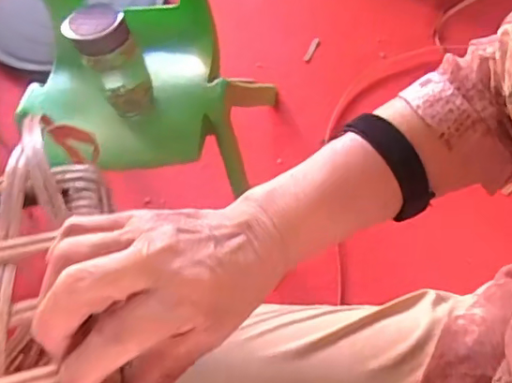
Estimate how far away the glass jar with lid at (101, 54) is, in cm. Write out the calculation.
Endpoints: (80, 8), (150, 108)
Real span ≈ 18.4 cm
Apparent span = √((150 - 80)² + (108 - 8)²) = 122 px
Focal length ≈ 550 px
Distance = focal length × real span / apparent span = 550 × 18.4 / 122 = 83.0 cm
